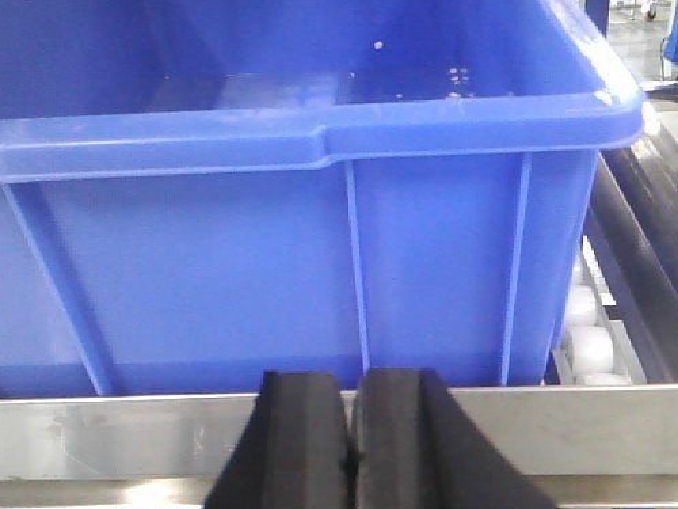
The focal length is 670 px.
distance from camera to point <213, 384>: 14.0 in.
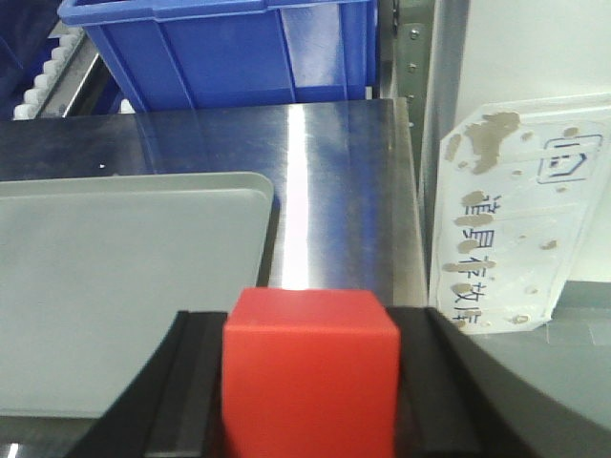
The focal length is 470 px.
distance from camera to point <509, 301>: 42.9 in.
